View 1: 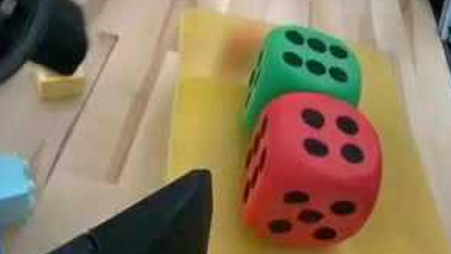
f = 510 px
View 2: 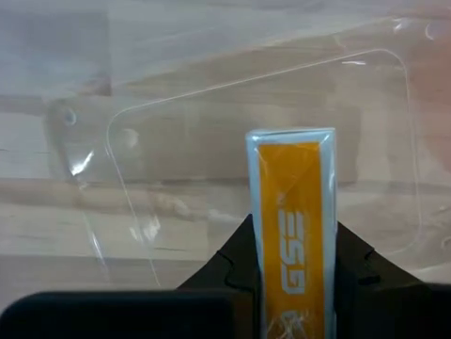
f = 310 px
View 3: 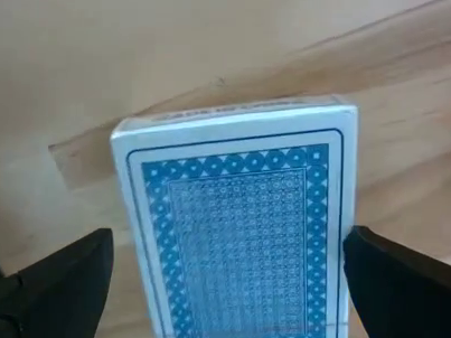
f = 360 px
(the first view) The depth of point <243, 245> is 14 in.
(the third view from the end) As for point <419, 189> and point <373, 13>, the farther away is point <373, 13>.
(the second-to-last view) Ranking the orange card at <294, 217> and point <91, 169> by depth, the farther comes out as point <91, 169>.
